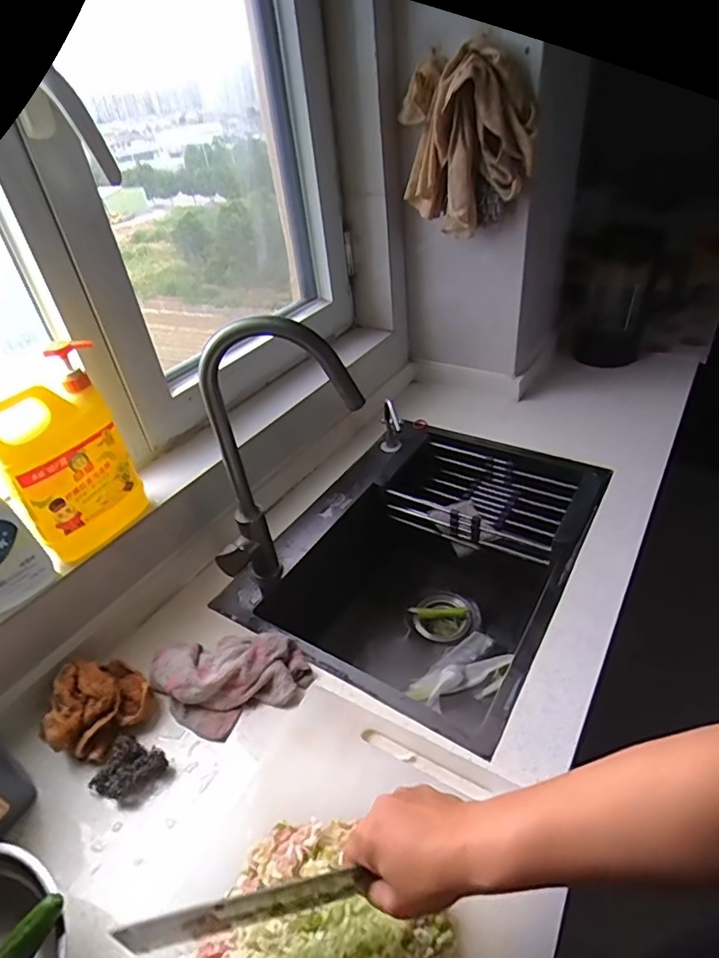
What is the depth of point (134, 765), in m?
0.571
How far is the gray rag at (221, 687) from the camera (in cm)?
65.4
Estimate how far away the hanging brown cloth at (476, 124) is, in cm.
76.3
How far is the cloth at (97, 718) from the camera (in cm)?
63.1
